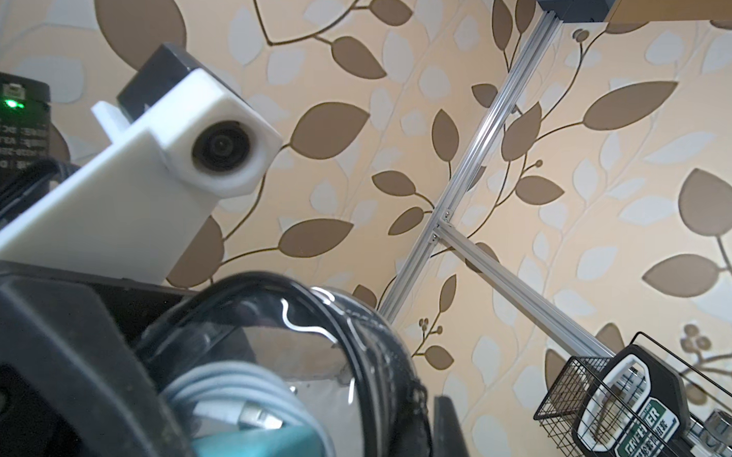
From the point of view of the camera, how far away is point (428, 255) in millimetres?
836

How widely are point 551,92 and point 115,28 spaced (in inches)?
29.38

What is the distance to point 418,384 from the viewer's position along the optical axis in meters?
0.10

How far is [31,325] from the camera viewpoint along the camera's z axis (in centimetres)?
8.9

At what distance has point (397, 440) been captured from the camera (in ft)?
0.26

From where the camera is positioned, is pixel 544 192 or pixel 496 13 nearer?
pixel 544 192

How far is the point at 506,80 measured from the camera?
2.509ft

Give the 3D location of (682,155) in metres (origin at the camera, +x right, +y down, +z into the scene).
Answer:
(0.484, -0.105, 0.457)

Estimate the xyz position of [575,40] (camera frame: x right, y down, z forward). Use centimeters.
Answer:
(45.2, -38.0, 68.1)

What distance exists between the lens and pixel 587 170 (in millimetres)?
573

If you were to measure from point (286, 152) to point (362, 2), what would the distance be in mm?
275

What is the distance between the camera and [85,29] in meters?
0.50

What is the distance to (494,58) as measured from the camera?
732 mm

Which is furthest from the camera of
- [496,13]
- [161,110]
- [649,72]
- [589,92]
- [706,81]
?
[496,13]

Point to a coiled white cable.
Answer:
[219,393]

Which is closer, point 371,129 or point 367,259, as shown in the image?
point 371,129

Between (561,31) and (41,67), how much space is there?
2.943ft

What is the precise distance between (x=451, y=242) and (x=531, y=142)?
265mm
